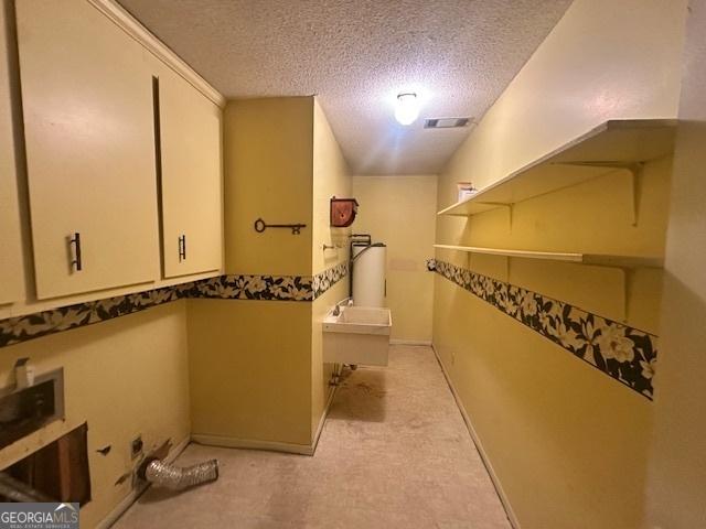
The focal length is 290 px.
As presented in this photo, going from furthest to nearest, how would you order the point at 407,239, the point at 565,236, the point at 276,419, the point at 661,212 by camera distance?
the point at 407,239, the point at 276,419, the point at 565,236, the point at 661,212

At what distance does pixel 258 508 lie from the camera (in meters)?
1.52

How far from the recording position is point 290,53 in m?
1.38

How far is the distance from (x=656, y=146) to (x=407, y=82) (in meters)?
1.26

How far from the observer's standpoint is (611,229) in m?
0.88

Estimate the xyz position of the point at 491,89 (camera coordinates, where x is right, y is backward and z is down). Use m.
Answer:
(0.80, -1.70, -1.01)

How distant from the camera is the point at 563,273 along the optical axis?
1.11m

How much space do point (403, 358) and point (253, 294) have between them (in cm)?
222

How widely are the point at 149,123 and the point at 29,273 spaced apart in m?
0.76

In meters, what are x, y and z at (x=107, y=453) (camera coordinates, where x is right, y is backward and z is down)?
(-1.19, -1.42, 0.92)

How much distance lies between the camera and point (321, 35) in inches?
49.6

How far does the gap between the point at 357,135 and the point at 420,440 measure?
241cm

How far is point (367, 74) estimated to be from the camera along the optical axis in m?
1.55

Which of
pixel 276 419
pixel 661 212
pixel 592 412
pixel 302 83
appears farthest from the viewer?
pixel 276 419

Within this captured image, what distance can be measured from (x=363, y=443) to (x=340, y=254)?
168 centimetres

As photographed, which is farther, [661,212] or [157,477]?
[157,477]

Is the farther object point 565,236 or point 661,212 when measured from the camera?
point 565,236

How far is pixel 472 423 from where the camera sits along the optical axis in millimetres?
2100

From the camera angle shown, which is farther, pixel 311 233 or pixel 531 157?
pixel 311 233

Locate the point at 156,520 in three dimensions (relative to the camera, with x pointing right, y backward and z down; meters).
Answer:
(-0.97, -1.45, 1.27)

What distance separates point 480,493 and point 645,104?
189 centimetres

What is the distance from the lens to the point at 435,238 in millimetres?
3861

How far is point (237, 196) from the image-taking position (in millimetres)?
1865
